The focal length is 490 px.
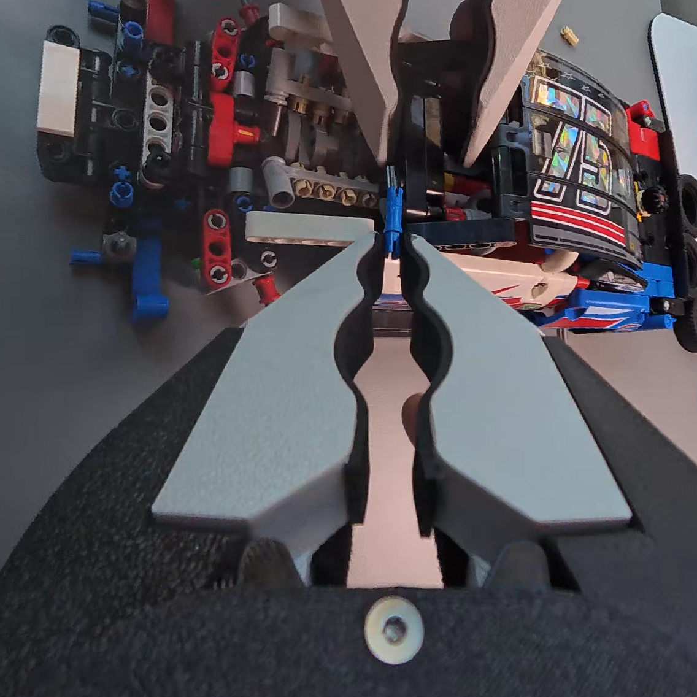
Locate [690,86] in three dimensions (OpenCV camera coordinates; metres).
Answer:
(0.272, -0.208, 0.340)

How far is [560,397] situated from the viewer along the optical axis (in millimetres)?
80

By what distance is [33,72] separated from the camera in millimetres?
150

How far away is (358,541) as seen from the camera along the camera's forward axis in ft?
0.650

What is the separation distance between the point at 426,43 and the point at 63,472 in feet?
0.570

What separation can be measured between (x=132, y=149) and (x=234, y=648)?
141mm

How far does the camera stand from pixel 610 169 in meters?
0.176

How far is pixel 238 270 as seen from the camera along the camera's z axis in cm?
16.1

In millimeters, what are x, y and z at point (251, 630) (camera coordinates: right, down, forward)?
(-9, 27, 55)

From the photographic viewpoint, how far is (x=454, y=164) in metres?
0.159

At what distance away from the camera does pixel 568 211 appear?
0.522 feet

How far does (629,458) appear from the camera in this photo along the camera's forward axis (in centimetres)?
7.0

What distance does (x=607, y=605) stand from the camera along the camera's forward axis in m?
0.053

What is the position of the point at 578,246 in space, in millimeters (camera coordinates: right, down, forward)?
(80, -36, 160)
